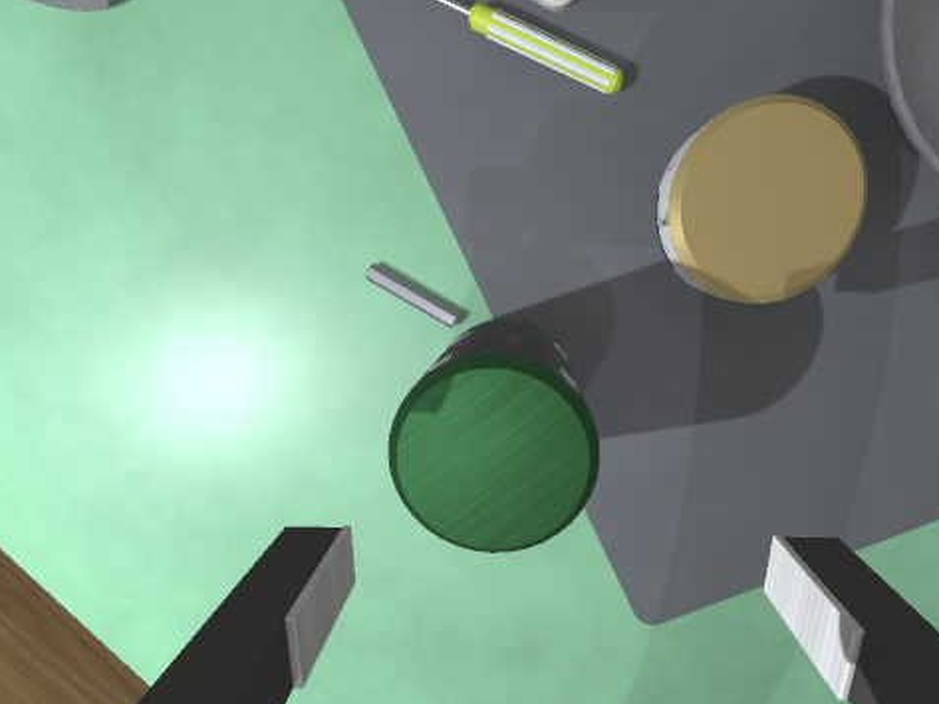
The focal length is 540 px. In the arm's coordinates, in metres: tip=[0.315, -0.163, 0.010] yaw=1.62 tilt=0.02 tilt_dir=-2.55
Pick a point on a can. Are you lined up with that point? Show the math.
Can: pixel (495, 441)
Where the gripper would land: (551, 458)
Error right in the picture ≈ -0.019 m
Error up in the picture ≈ 0.006 m
Picture right, in the arm's axes = (cos(yaw), sin(yaw)) = (cos(1.62), sin(1.62)) = (-0.049, 0.999)
Picture up, in the arm's axes = (-sin(yaw), cos(yaw)) = (-0.999, -0.049)
Move = error right · picture right + error up · picture up = -0.019 · (-0.049, 0.999) + 0.006 · (-0.999, -0.049) = (-0.005, -0.019) m
New position = tip + move = (0.315, -0.163) + (-0.005, -0.019) = (0.310, -0.182) m
Length of the move = √((-0.005)² + (-0.019)²) = 0.01965 m
Lined up (within 0.02 m)? 0.01965 < 0.02, so yes
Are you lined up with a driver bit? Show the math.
Driver bit: pixel (411, 296)
Where the gripper would land: (551, 458)
Error right in the picture ≈ -0.068 m
Error up in the picture ≈ 0.045 m
Picture right, in the arm's axes = (cos(yaw), sin(yaw)) = (cos(1.62), sin(1.62)) = (-0.049, 0.999)
Picture up, in the arm's axes = (-sin(yaw), cos(yaw)) = (-0.999, -0.049)
Move = error right · picture right + error up · picture up = -0.068 · (-0.049, 0.999) + 0.045 · (-0.999, -0.049) = (-0.042, -0.070) m
New position = tip + move = (0.315, -0.163) + (-0.042, -0.070) = (0.273, -0.233) m
Length of the move = √((-0.042)² + (-0.070)²) = 0.082 m
Lined up (within 0.02 m)? 0.082 ≥ 0.02, so no
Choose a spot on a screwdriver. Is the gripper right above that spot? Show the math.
Screwdriver: pixel (505, 30)
Where the gripper would land: (551, 458)
Error right in the picture ≈ -0.022 m
Error up in the picture ≈ 0.160 m
Picture right, in the arm's axes = (cos(yaw), sin(yaw)) = (cos(1.62), sin(1.62)) = (-0.049, 0.999)
Picture up, in the arm's axes = (-sin(yaw), cos(yaw)) = (-0.999, -0.049)
Move = error right · picture right + error up · picture up = -0.022 · (-0.049, 0.999) + 0.160 · (-0.999, -0.049) = (-0.159, -0.030) m
New position = tip + move = (0.315, -0.163) + (-0.159, -0.030) = (0.156, -0.193) m
Length of the move = √((-0.159)² + (-0.030)²) = 0.162 m
Lined up (within 0.02 m)? 0.162 ≥ 0.02, so no
